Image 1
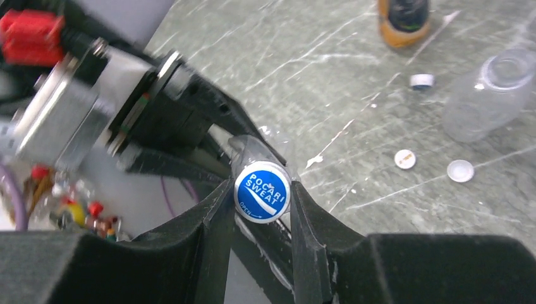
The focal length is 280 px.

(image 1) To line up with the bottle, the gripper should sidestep right.
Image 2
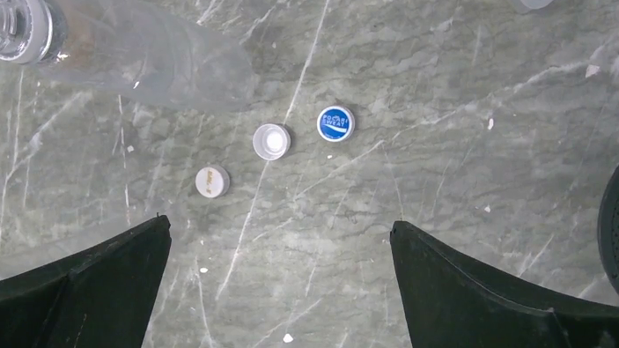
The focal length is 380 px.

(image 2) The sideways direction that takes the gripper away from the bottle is right.
